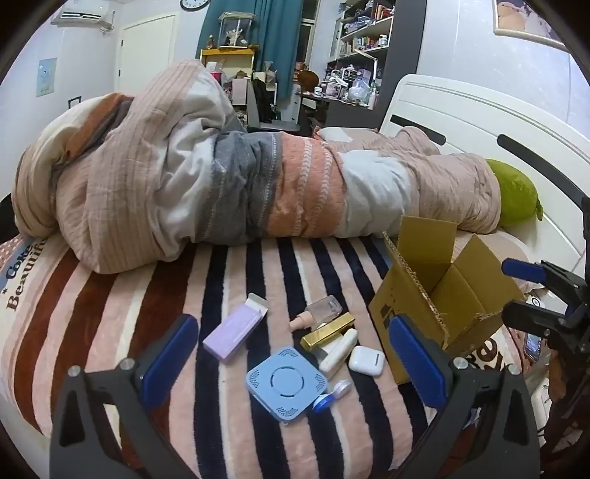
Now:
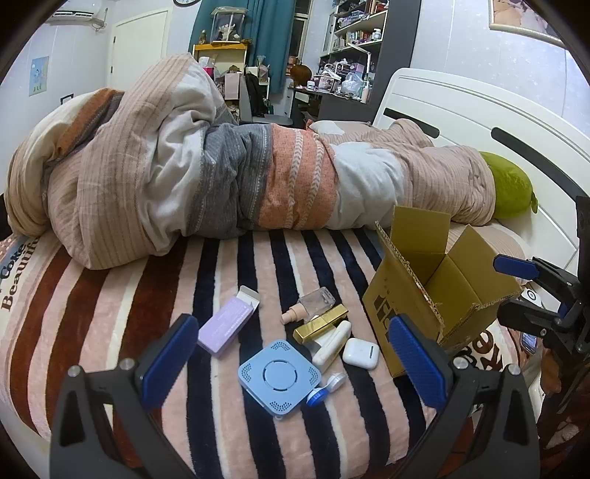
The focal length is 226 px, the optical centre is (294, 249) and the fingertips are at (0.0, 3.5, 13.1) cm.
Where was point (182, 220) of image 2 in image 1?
[192, 227]
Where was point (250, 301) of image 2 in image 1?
[258, 308]
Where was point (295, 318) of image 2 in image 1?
[302, 326]
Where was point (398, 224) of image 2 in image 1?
[405, 234]
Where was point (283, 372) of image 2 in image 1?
[290, 378]
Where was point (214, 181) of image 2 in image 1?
[224, 189]
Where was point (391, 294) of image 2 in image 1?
[397, 303]
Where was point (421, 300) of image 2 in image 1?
[427, 309]
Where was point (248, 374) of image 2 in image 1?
[256, 380]
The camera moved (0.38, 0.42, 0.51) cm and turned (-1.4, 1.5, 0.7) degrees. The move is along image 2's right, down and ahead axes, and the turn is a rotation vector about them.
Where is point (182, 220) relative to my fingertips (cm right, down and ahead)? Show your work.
Match in image 1: (192, 227)
Lens distortion: small
Corrected for the turn = (192, 227) rotated by (1.4, -1.5, -0.7) degrees = (184, 222)
Parallax in x = 184 - 182 = 2 px, too small to triangulate
Depth by eye: about 31.8 cm
Right of the camera: about -17.4 cm
Down from the camera: about -4.4 cm
From the fingertips = (right, down, depth) - fingertips = (-17.4, -4.4, 31.8) - (0.0, 3.5, 13.1) = (-17.4, -7.9, 18.7) cm
Would closing now pinch that exact spot? no
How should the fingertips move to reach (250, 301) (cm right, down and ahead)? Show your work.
Match in image 1: (258, 308)
Lens distortion: small
Corrected for the turn = (258, 308) rotated by (1.4, -1.5, -0.7) degrees = (253, 303)
Parallax in x = 253 - 250 = 3 px, too small to triangulate
Depth by eye: about 33.3 cm
Right of the camera: about -6.8 cm
Down from the camera: about 8.0 cm
From the fingertips = (right, down, depth) - fingertips = (-6.8, 8.0, 33.3) - (0.0, 3.5, 13.1) = (-6.8, 4.5, 20.2) cm
Would closing now pinch that exact spot? no
